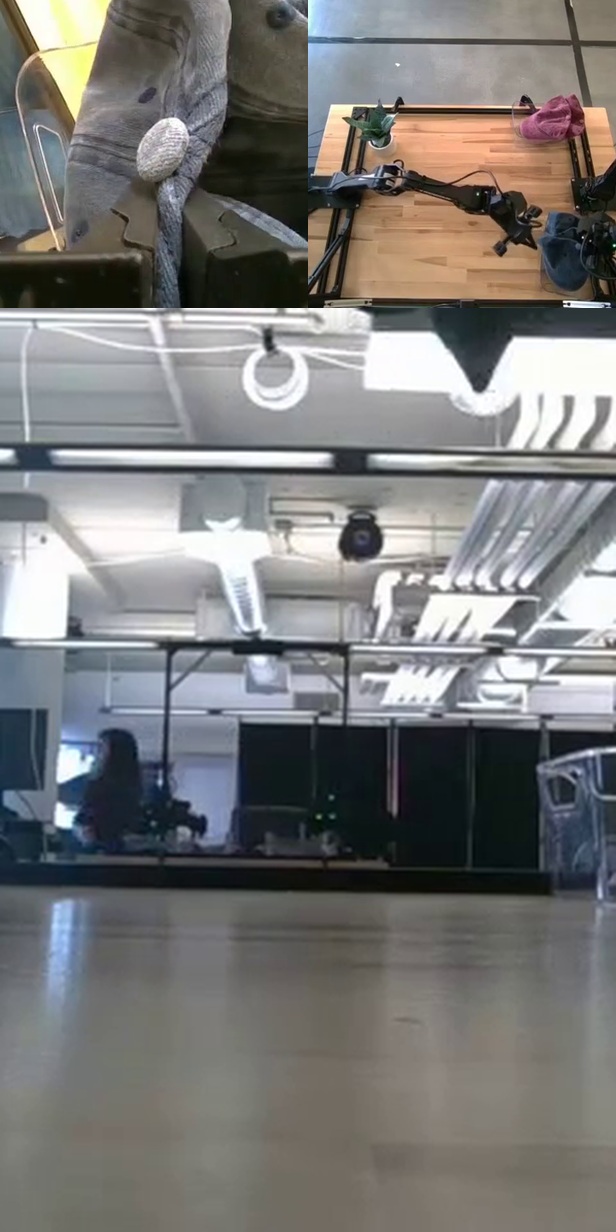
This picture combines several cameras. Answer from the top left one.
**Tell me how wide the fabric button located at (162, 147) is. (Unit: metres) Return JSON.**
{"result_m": 0.018}

